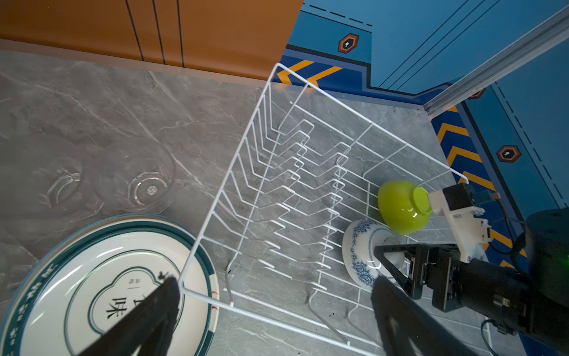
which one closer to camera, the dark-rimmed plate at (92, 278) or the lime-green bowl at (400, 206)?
The nearer one is the dark-rimmed plate.

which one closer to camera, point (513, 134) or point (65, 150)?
The nearer one is point (65, 150).

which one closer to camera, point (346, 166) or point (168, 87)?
The nearer one is point (168, 87).

